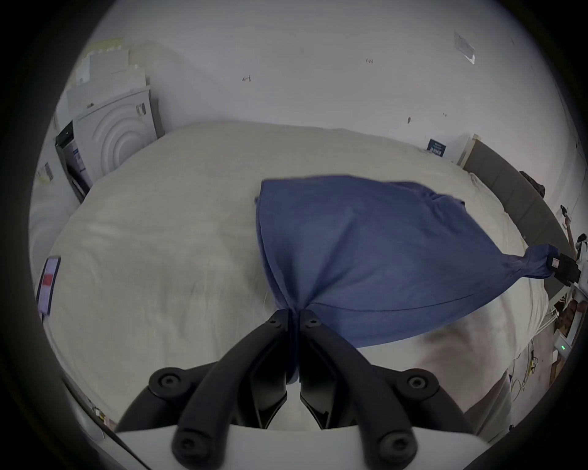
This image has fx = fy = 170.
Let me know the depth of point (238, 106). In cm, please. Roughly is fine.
79
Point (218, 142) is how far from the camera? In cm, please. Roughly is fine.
55
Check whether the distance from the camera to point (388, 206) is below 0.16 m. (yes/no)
no
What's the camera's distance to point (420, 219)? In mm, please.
309
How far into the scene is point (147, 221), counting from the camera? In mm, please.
265
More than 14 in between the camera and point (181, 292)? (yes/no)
no
